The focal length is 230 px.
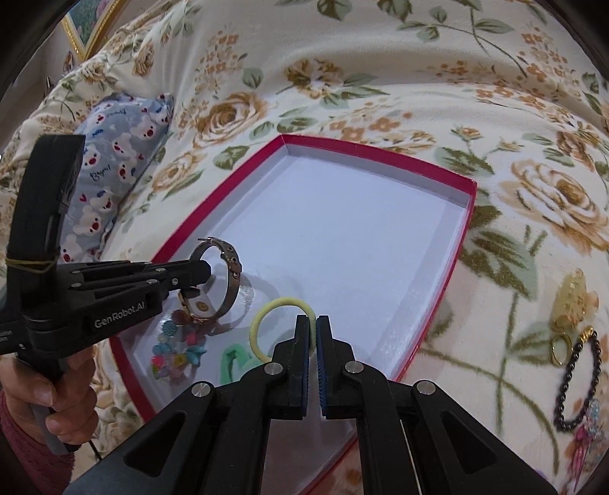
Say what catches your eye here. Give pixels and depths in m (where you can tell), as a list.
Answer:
- red-rimmed tray (463, 229): 0.139 m
- gold hair clip (575, 301)
- gold ring (558, 348)
- grey bear-print pillow (114, 152)
- colourful bead bracelet (175, 350)
- green hair tie (230, 362)

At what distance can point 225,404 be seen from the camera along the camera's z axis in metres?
0.062

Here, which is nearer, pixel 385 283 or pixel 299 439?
pixel 299 439

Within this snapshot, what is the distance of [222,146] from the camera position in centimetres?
36.9

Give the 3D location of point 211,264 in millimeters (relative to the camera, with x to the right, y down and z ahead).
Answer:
(-88, 3, 198)

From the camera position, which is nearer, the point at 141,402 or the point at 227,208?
the point at 141,402

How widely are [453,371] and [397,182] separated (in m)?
0.160

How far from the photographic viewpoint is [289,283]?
0.170m

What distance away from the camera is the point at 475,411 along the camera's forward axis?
8.7 cm

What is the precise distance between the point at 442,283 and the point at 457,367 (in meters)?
0.053

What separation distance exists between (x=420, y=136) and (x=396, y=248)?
15.8 cm

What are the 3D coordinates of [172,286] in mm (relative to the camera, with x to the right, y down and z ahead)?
(-93, 17, 139)

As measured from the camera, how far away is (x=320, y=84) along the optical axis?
1.053ft

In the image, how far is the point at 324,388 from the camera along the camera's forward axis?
7.2 cm

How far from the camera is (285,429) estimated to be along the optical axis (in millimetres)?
114

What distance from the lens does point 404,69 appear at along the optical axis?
260 millimetres

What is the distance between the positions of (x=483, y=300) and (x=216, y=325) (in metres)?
0.193

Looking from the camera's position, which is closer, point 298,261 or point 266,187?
point 298,261
